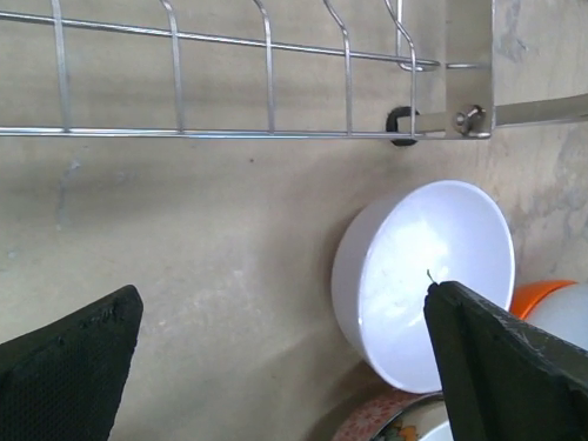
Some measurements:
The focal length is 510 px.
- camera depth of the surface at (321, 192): 0.277 metres.
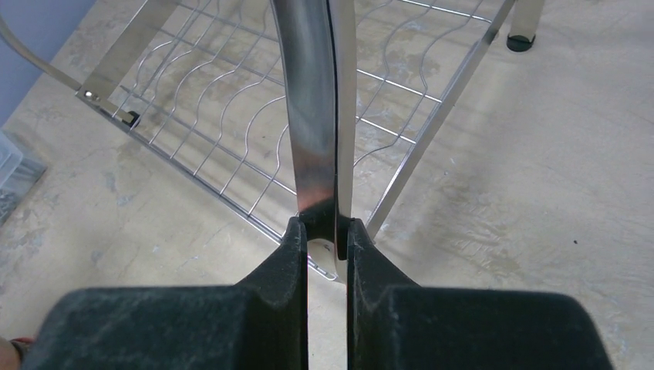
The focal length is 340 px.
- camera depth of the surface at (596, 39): 0.291 metres.
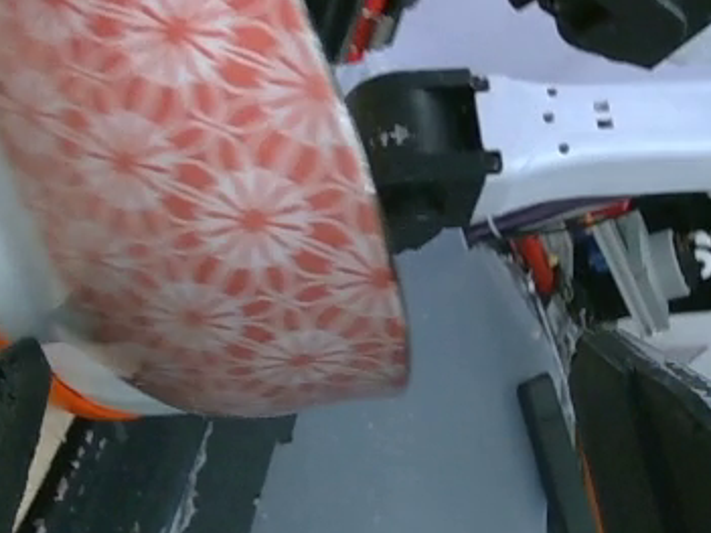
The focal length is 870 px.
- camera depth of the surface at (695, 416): 0.107 metres.
